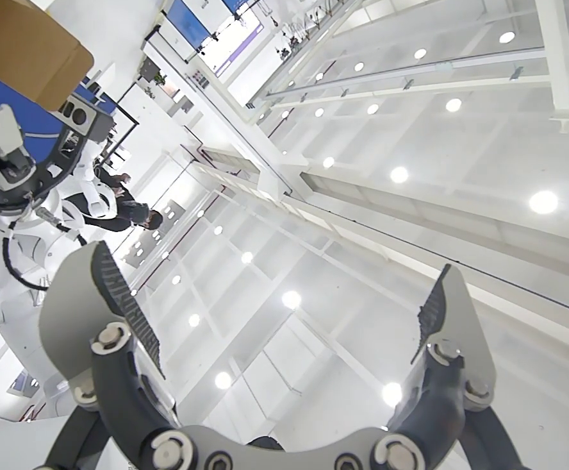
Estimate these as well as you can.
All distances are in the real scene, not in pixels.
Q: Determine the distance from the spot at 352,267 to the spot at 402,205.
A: 4.5 ft.
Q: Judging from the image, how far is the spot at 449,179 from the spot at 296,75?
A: 16.9 ft.
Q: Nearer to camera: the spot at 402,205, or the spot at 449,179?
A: The spot at 449,179.
